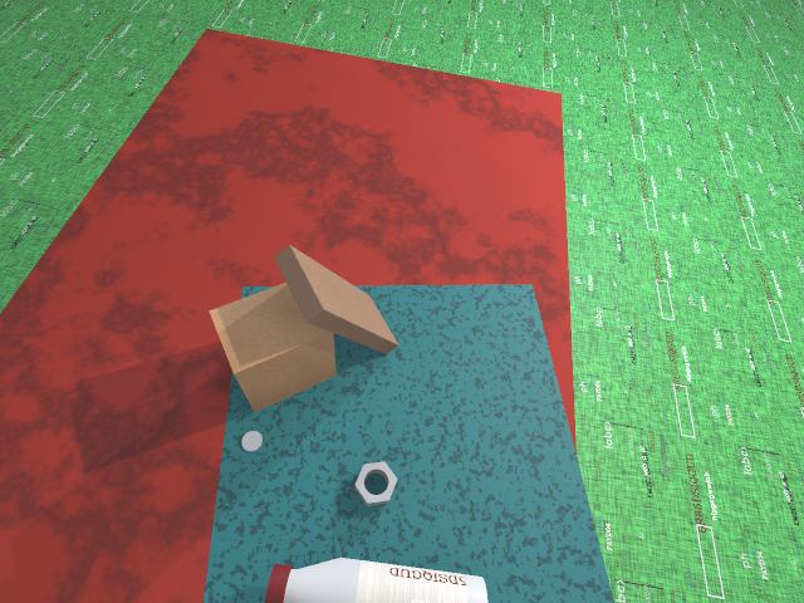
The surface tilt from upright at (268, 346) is 90°.
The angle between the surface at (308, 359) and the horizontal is 90°.
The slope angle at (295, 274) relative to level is 30°.
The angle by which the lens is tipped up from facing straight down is 32°.
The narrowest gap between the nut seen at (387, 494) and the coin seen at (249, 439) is 9 cm.
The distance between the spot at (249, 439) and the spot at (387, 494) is 14 cm.
